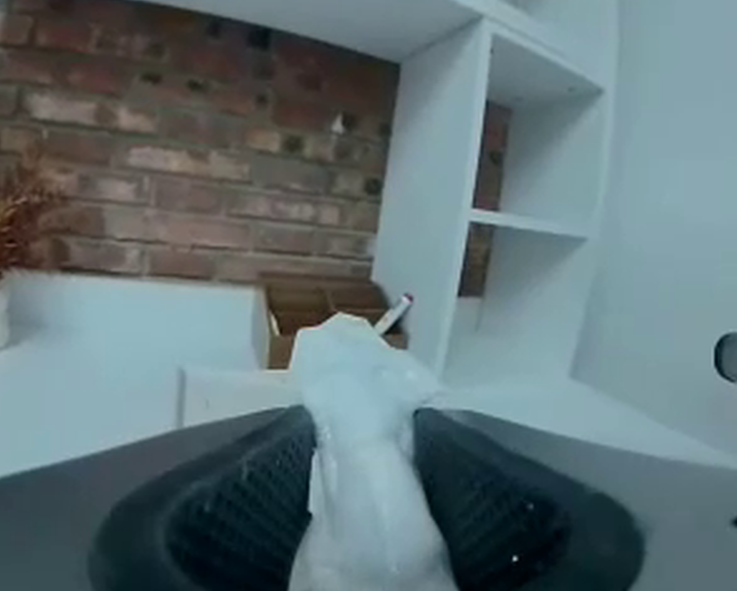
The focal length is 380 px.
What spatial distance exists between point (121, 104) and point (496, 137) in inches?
28.11

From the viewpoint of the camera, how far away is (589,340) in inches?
25.67

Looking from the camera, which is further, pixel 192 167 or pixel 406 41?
pixel 192 167

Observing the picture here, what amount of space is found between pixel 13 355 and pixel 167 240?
29.4cm

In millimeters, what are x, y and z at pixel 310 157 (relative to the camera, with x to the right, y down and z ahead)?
(-105, -247, 644)

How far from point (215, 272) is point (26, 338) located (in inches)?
12.30

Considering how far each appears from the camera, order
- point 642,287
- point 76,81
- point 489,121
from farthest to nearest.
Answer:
point 489,121
point 642,287
point 76,81

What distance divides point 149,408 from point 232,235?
1.119 feet

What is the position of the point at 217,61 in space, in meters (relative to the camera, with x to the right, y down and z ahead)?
(-0.253, -0.381, 0.525)

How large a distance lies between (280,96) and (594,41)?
0.56m

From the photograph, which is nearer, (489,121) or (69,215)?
(69,215)

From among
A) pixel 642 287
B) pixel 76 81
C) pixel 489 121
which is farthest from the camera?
pixel 489 121

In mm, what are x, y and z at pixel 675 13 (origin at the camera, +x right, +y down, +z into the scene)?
(542, -456, 436)

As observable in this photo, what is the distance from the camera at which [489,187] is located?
2.503 ft

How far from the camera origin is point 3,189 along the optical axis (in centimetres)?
44.5

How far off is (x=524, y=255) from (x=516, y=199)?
0.11m

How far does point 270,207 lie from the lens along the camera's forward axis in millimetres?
643

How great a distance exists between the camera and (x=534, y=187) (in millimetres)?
657

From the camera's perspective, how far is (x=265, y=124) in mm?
592

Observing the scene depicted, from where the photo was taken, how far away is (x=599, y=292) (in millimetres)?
644

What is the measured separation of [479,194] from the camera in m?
0.77

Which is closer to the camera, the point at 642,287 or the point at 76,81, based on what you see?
the point at 76,81

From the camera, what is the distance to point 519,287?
0.70m
